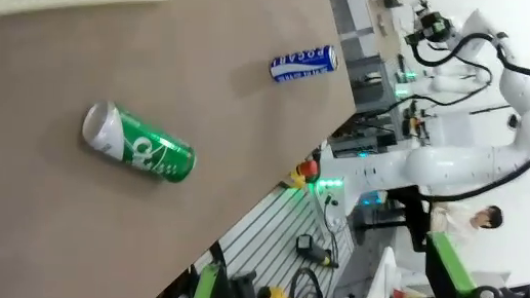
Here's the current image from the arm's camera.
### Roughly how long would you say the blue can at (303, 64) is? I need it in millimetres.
141

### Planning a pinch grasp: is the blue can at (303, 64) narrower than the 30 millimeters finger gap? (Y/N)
N

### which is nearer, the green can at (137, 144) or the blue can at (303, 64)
green can

